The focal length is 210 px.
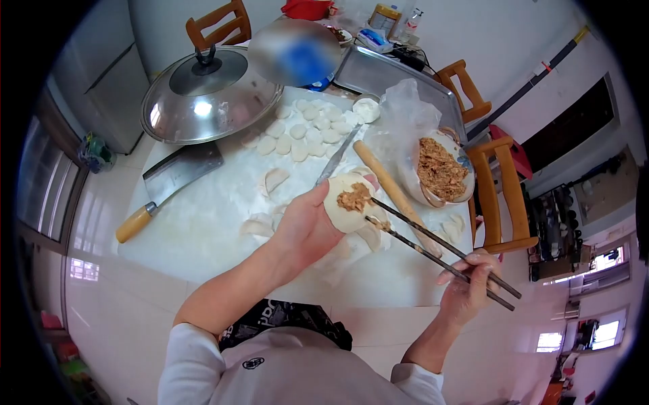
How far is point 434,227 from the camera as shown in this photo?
41.2cm

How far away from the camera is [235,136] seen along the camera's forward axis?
1.167ft

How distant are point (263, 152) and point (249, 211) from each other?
0.12 meters

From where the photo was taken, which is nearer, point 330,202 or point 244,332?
point 330,202

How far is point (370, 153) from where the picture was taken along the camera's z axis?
392mm

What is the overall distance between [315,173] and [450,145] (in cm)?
32.6

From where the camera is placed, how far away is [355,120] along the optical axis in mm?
445

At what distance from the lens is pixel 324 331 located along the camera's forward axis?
1.590 ft

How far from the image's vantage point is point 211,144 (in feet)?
1.11

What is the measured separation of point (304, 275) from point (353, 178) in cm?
16.4

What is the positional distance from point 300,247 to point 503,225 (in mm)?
1806

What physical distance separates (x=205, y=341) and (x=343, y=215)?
0.26 metres

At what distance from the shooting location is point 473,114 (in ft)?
2.20

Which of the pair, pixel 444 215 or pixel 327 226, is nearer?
pixel 327 226

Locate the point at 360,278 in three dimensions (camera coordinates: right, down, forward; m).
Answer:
(0.041, 0.109, 0.338)

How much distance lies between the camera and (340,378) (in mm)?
219

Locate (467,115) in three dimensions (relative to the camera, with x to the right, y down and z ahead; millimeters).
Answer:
(560, -420, 685)

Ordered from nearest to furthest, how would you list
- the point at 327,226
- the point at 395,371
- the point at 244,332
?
1. the point at 327,226
2. the point at 395,371
3. the point at 244,332

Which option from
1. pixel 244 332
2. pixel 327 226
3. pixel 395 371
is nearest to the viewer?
pixel 327 226

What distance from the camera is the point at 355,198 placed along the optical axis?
254 mm

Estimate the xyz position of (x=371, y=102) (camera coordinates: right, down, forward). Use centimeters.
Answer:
(8.3, -26.4, 44.0)

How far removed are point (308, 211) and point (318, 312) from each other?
1.349ft

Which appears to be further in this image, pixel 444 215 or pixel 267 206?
pixel 444 215
